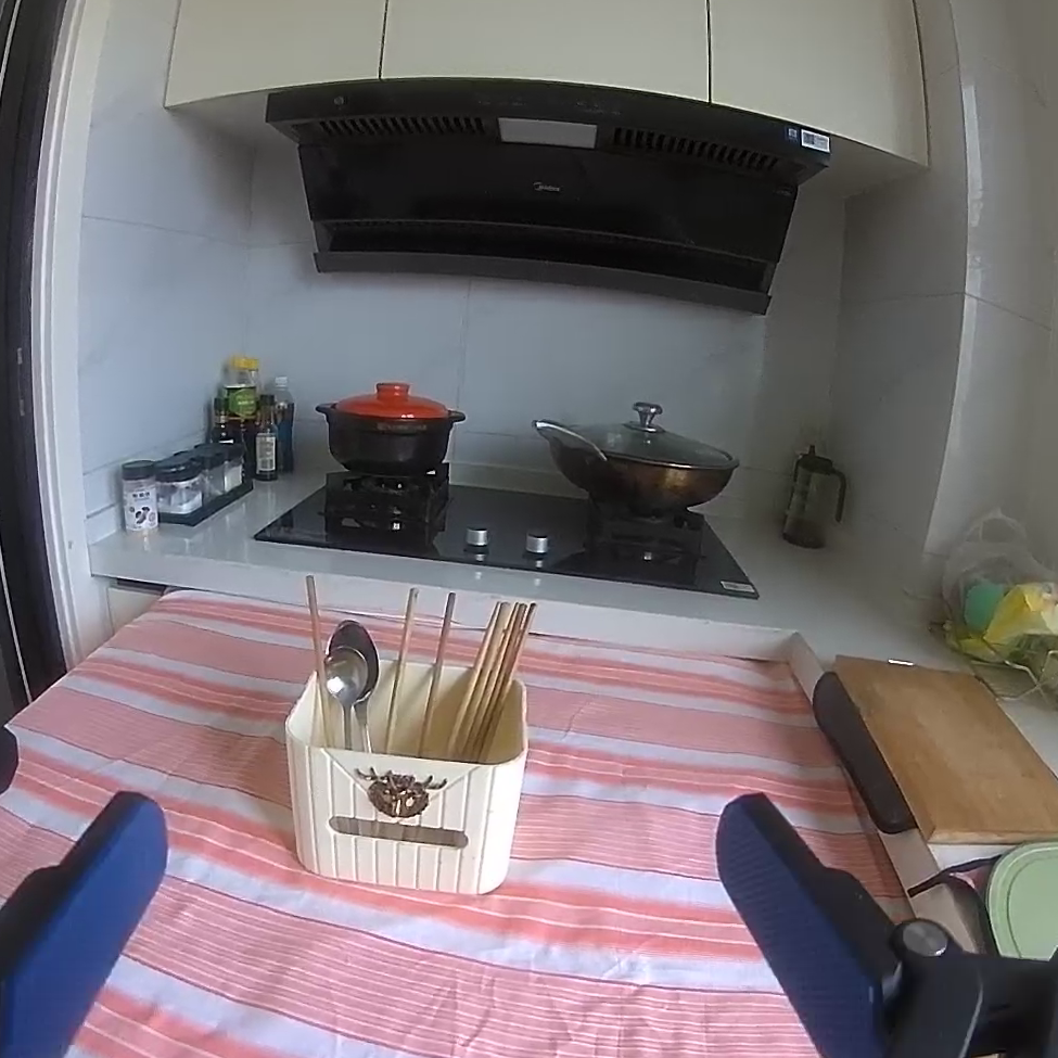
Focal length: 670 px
To put the wooden chopstick @ (393, 691) at the pot @ (381, 432), which way in the frame must it move? Select up or down.
(A) down
(B) up
B
Does the spoon @ (351, 637) need to be pushed right or left to be horizontally centred in the photo?
(A) right
(B) left
A
Would a 40 cm gap between the fingers be too small for the pot @ (381, 432)?
(A) No
(B) Yes
A
If the robot picked up the spoon @ (351, 637) and carried it to the pot @ (381, 432), would that object end up farther from the camera or closer to it than where it started?
(A) farther
(B) closer
A
